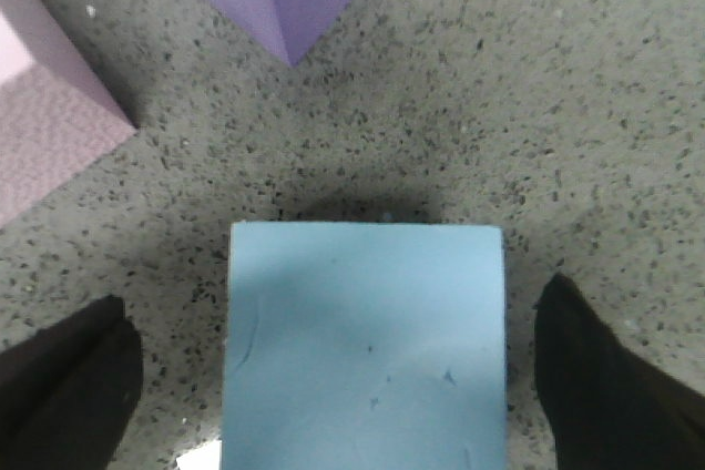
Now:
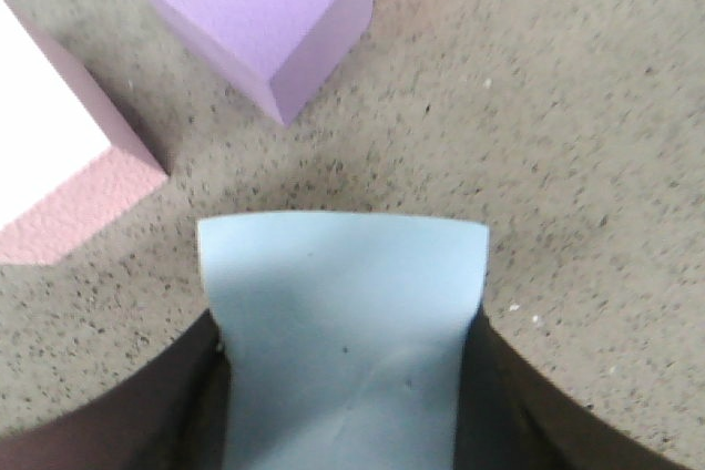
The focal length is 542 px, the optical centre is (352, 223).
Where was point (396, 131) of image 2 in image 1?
[437, 74]
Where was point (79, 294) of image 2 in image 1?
[12, 282]
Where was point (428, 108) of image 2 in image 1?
[480, 44]
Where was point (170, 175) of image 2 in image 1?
[138, 128]
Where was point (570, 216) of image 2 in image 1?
[672, 188]
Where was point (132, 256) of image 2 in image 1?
[85, 233]
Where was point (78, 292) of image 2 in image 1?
[11, 279]
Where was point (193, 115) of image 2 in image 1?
[170, 51]
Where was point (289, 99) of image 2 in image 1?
[296, 16]
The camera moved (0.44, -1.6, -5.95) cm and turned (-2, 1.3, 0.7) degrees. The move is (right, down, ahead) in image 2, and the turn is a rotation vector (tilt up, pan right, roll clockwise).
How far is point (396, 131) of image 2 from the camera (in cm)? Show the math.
In image 1: (437, 74)
Lens distortion: small
Without the rotation = (437, 74) rotated by (2, -1.3, -0.7) degrees = (423, 53)
Disparity in y = 53 - 131 = -78 px
Pixels from centre = 53 - 223 = -170 px
Depth = (focal length · move down - pixels from centre · move ahead) / disparity = (542 · (-1.6) - (-170) · (-5.95)) / (-78) = (-867.2 - 1011.5) / (-78) = -1878.7 / (-78) = 24.1 cm
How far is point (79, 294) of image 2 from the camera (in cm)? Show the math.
In image 1: (12, 282)
Lens distortion: small
Without the rotation = (12, 282) rotated by (2, -1.3, -0.7) degrees = (-4, 268)
Disparity in x = -4 - 79 = -83 px
Pixels from centre = -4 - 352 = -356 px
Depth = (focal length · move right - pixels from centre · move ahead) / disparity = (542 · 0.44 - (-356) · (-5.95)) / (-83) = (238.48 - 2118.2) / (-83) = -1879.72 / (-83) = 22.6 cm
